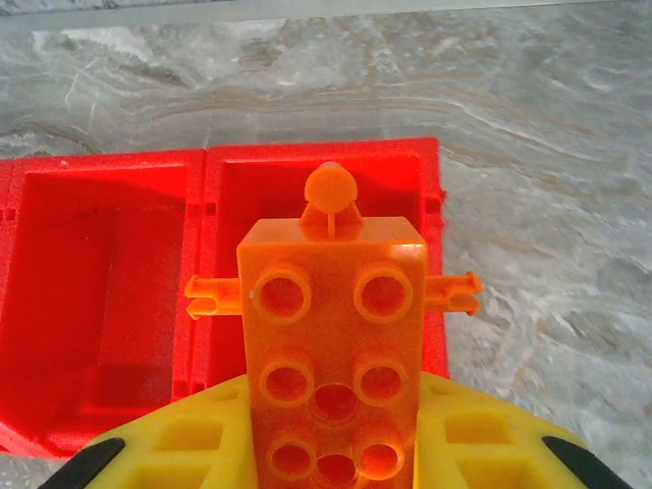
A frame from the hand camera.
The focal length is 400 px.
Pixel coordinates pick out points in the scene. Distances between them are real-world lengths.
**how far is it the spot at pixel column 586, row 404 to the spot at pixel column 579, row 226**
approx. 4.2 inches

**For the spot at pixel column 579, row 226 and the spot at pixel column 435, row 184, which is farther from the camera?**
the spot at pixel column 579, row 226

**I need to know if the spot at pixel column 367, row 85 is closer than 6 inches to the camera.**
no

